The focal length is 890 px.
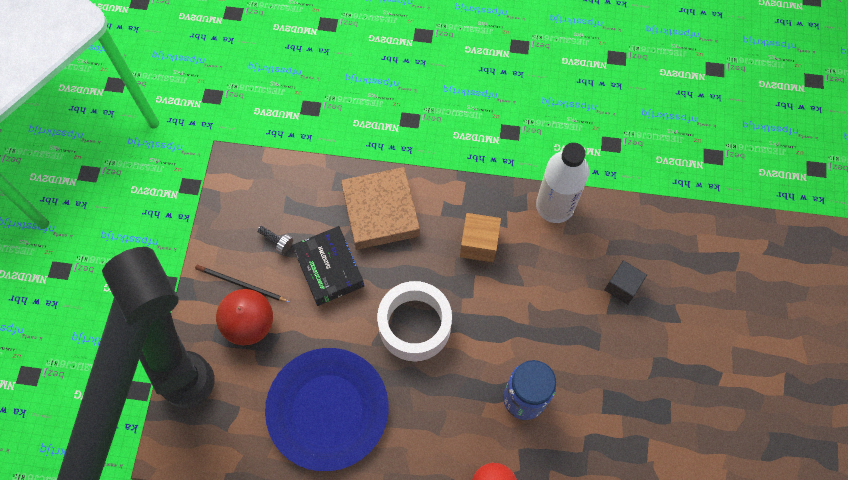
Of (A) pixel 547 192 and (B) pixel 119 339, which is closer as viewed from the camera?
(B) pixel 119 339

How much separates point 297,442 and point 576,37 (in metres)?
1.634

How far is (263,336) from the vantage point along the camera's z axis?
1.227 meters

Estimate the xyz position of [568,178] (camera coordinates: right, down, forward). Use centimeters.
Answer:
(19.4, -8.3, 120.2)

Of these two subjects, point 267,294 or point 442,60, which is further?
point 442,60

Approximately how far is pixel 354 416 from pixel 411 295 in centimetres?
18.5

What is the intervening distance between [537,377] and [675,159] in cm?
137.3

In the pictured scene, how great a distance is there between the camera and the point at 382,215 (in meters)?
1.298

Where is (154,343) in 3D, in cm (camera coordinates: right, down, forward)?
(-30.3, 11.6, 100.4)

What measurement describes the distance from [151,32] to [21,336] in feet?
2.934

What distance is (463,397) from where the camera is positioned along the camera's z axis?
123.3 cm

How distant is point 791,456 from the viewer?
1.206m

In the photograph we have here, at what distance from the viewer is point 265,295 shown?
4.200 ft

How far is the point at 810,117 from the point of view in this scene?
2.387 meters

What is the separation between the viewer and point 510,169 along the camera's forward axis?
2327 mm

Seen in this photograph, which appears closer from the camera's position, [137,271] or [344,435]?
[137,271]

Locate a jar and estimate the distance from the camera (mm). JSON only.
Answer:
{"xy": [529, 390], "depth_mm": 1121}

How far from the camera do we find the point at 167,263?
222.9 centimetres
